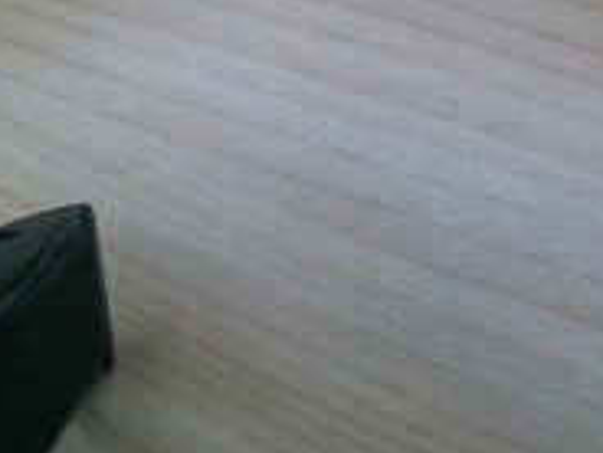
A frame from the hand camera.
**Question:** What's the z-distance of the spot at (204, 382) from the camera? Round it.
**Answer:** 10 cm

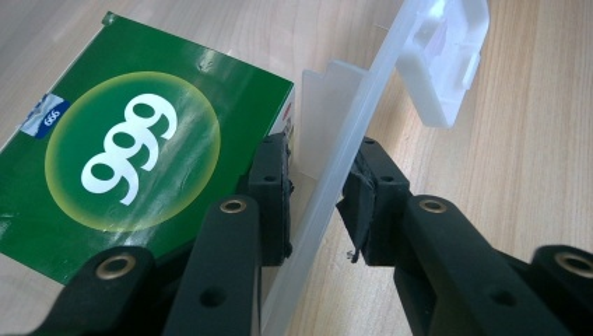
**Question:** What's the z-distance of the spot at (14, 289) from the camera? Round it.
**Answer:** 15 cm

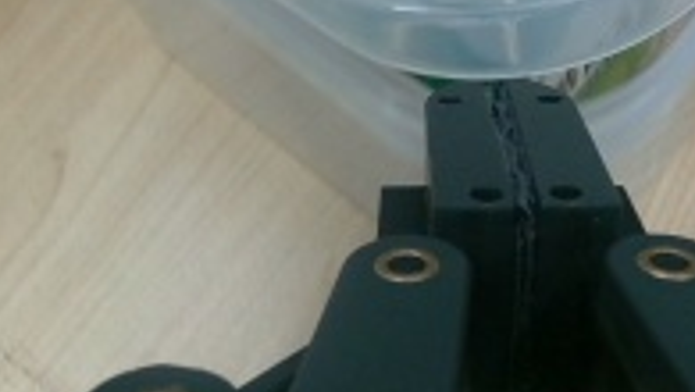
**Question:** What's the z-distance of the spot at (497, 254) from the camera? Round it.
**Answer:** 9 cm

